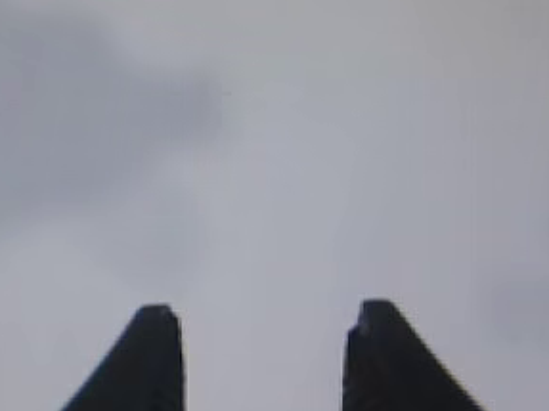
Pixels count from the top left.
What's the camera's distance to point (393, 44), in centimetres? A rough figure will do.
37 centimetres

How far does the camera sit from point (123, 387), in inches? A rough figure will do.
4 inches

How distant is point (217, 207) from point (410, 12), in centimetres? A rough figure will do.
11 centimetres

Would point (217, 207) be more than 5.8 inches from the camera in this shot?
yes

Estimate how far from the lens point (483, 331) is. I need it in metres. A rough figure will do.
0.37 metres

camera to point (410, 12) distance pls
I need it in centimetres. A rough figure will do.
37 centimetres

